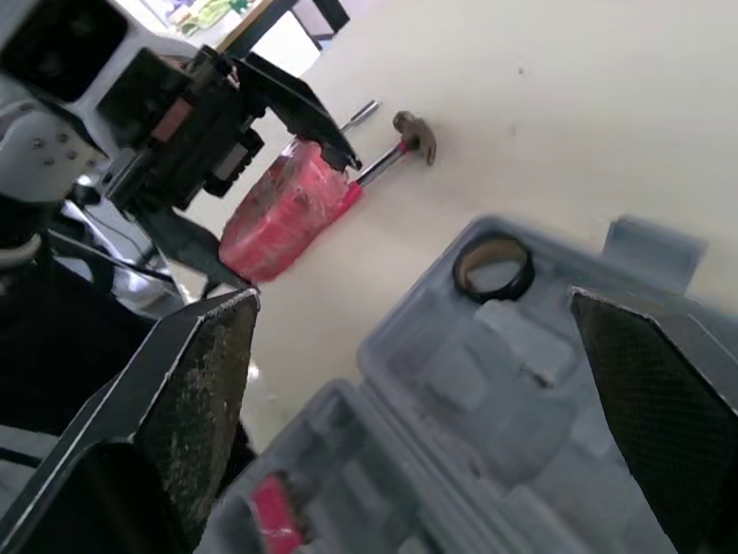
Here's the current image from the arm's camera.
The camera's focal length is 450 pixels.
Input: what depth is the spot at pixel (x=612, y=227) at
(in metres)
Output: approx. 0.209 metres
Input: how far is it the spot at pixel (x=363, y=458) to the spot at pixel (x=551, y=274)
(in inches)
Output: approx. 5.3 inches
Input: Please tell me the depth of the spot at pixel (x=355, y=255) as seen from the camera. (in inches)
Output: approx. 13.3 inches
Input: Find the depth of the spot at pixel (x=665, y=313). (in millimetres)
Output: approx. 74 millimetres
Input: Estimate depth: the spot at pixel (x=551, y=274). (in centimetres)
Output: approx. 22.9 centimetres
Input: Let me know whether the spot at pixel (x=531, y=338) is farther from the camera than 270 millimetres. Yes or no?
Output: no
